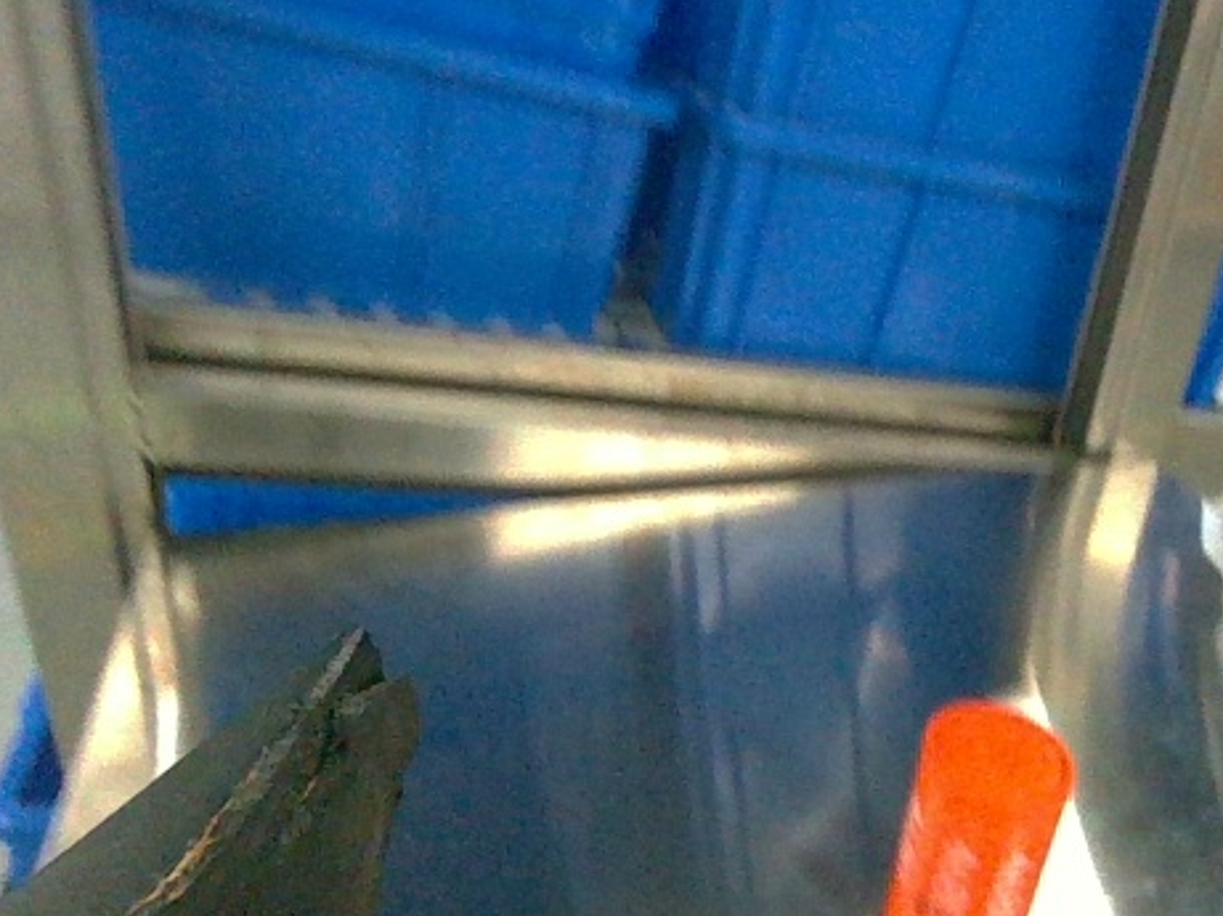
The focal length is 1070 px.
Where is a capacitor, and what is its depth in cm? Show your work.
Location: (980, 845)
Edge pixels: (891, 864), (1033, 898)
Span in pixels = sqrt((1033 - 891)^2 + (898 - 864)^2) = 146 px
Actual span: about 4.6 cm
Depth = focal length * actual span / span in pixels = 1070 * 4.6 / 146 = 33.7 cm
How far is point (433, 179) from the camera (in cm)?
65.3
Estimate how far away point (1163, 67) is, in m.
0.633
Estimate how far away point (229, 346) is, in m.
0.568
